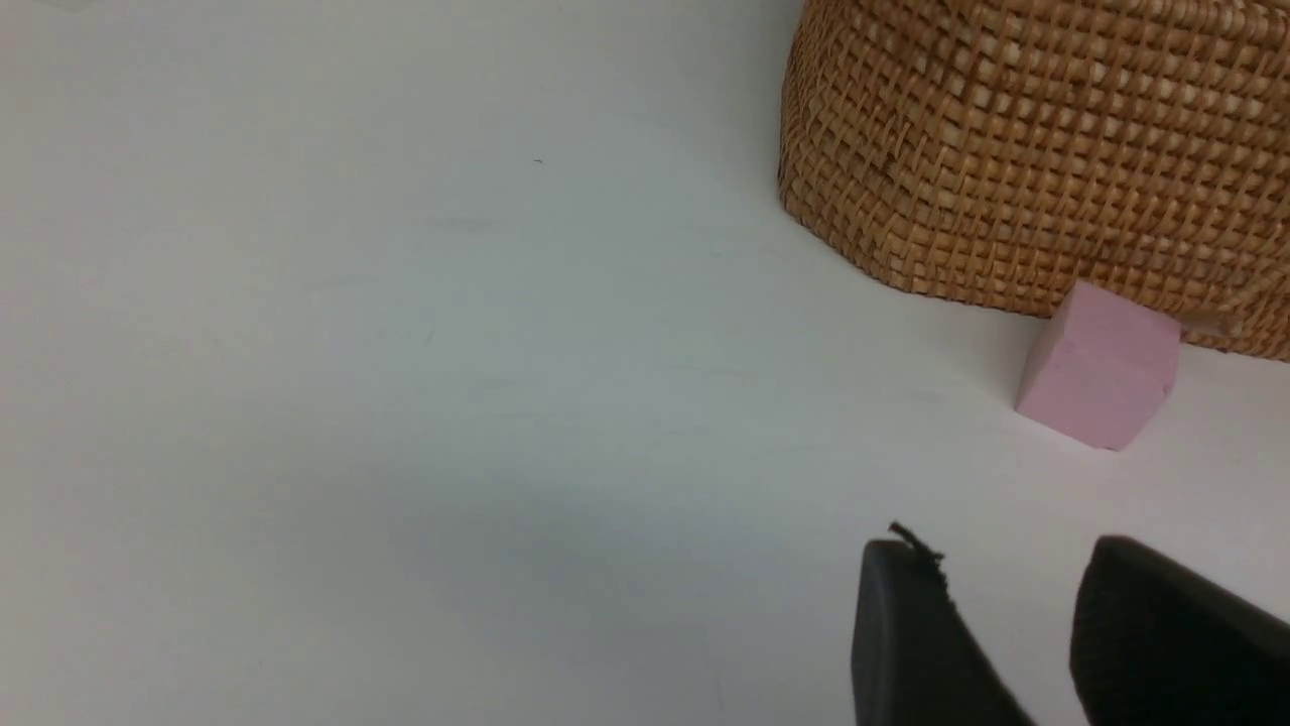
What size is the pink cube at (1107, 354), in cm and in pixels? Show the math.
Real size: about 4.7 cm
Edge pixels: (1070, 437), (1132, 301)
Apparent size = sqrt((1132 - 1070)^2 + (437 - 301)^2) = 149 px
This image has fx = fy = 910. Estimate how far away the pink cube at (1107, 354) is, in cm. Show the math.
Depth = focal length * real size / apparent size = 910 * 4.7 / 149 = 28.7 cm
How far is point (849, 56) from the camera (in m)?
0.306
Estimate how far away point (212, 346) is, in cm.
26.2
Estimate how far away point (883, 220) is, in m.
0.316
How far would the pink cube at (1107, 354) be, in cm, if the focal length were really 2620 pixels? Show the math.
Depth = focal length * real size / apparent size = 2620 * 4.7 / 149 = 82.6 cm
